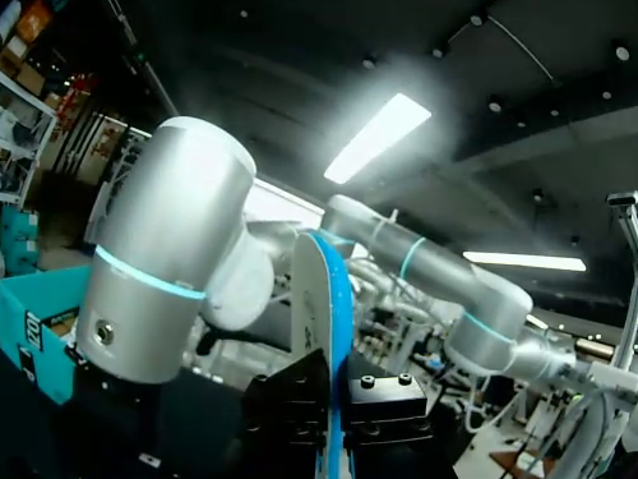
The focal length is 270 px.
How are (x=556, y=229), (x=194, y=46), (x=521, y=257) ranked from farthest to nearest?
(x=521, y=257) → (x=556, y=229) → (x=194, y=46)

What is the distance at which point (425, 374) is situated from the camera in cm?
203.0

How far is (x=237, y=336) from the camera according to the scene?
126.8 centimetres

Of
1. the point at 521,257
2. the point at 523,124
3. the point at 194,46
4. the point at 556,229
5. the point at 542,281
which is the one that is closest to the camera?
the point at 523,124

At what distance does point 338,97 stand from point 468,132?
1.366m

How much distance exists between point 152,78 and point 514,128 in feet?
14.414

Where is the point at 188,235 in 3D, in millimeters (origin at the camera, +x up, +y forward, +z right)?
(3, 155, -81)

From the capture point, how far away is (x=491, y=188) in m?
2.720

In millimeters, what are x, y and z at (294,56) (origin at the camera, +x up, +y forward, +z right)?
(1807, 2221, -268)

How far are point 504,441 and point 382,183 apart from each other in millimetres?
4114

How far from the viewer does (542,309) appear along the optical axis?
13.956ft

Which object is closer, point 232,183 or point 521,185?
point 232,183

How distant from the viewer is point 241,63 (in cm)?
249.9

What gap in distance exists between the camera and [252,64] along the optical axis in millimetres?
2485

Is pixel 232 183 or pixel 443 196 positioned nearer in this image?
pixel 232 183

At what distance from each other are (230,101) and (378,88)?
7.051 ft

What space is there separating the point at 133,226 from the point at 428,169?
3.298 m

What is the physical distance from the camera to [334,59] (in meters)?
2.092

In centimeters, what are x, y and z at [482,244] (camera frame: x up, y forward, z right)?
(-5.1, 398.3, 277.1)

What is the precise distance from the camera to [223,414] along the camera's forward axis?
22.06 inches

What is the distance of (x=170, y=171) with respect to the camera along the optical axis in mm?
146

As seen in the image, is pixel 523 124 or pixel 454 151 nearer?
pixel 523 124

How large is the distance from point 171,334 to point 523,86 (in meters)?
2.397
